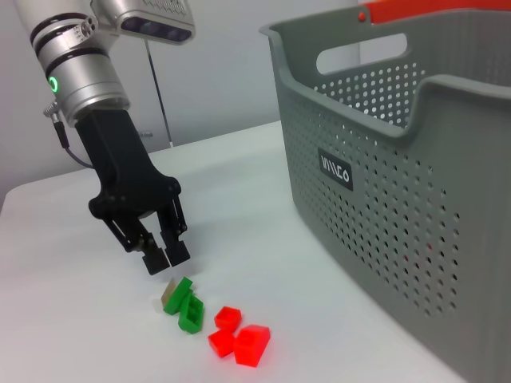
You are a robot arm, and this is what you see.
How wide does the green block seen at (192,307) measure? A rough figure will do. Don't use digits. two centimetres
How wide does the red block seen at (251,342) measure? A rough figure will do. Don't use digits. two centimetres
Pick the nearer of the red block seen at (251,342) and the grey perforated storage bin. the grey perforated storage bin
